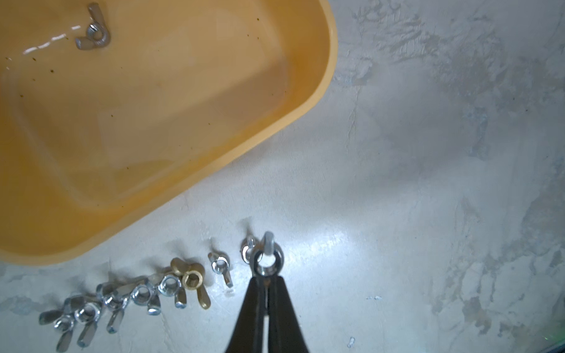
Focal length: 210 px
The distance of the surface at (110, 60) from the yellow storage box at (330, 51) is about 6.7 inches.
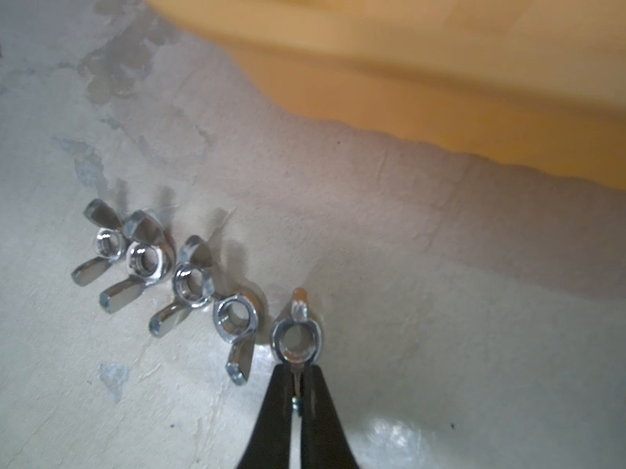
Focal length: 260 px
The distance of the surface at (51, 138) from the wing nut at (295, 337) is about 6.0 inches.
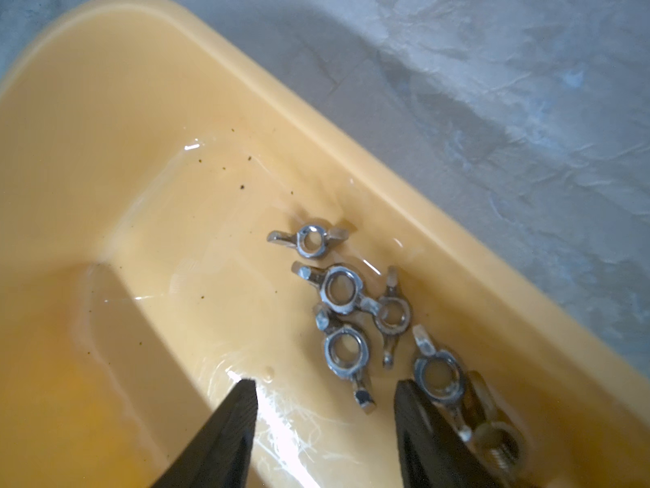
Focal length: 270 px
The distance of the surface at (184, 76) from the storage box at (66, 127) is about 2.0 inches.
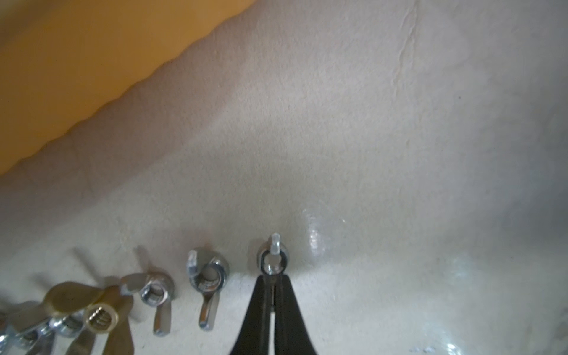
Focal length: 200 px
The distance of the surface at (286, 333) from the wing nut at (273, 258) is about 1.6 inches.
